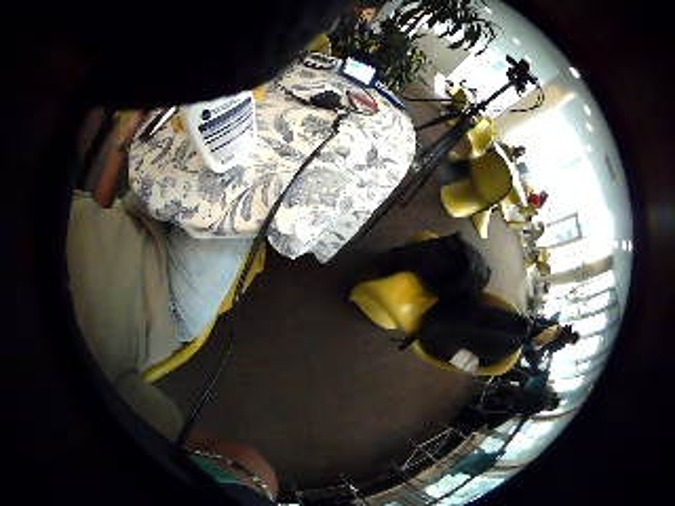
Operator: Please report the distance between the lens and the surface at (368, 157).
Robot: 303 millimeters
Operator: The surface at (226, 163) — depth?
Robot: 198 millimeters
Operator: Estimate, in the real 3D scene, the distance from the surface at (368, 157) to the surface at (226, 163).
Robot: 264 millimeters
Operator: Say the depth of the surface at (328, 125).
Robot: 293 millimeters
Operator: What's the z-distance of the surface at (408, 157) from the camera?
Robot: 336 millimeters
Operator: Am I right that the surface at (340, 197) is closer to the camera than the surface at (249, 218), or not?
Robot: Nope
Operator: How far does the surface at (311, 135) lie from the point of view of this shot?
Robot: 276 millimeters
